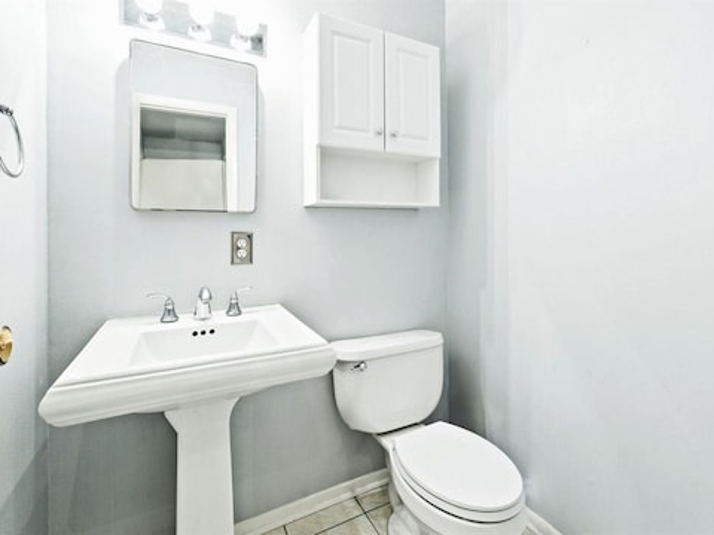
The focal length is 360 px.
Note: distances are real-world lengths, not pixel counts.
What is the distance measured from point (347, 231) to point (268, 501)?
1.12 m

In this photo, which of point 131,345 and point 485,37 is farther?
point 485,37

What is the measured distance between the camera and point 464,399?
1735 millimetres

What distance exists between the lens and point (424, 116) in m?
1.51

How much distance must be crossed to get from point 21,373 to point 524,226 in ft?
5.53

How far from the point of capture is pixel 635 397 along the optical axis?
3.69 feet

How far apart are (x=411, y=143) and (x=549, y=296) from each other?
797mm

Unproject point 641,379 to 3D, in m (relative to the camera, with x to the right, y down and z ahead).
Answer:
(0.85, 0.34, 1.11)

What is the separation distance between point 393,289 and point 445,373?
21.4 inches

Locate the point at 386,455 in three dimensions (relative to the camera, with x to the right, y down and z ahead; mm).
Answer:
(127, 851, 1634)

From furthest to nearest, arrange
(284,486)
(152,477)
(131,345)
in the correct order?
(284,486) → (152,477) → (131,345)

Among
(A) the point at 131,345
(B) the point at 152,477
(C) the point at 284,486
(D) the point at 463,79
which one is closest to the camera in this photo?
(A) the point at 131,345

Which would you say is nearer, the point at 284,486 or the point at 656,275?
the point at 656,275

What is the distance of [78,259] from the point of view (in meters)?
1.09

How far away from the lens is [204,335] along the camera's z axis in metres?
1.14

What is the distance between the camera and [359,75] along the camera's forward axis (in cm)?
139

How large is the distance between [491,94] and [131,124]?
55.1 inches

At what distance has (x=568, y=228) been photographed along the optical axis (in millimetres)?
1290

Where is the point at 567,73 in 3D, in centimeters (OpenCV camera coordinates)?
(73, -68, 129)

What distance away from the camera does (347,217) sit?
5.04 feet

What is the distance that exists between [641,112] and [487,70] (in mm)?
678

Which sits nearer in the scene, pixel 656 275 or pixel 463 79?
pixel 656 275

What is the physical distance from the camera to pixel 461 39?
171 cm
